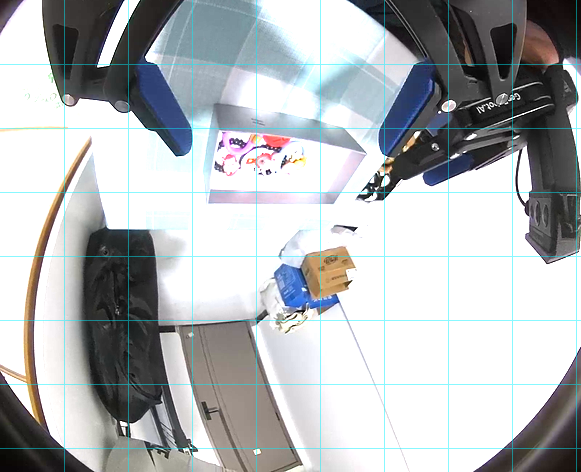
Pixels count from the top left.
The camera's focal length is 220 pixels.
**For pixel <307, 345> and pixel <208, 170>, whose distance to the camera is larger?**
pixel <307, 345>

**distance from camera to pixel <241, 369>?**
about 2015 mm

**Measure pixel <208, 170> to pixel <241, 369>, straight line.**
about 2486 mm

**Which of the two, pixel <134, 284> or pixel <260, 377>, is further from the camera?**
pixel <260, 377>

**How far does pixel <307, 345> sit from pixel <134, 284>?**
about 1658 mm

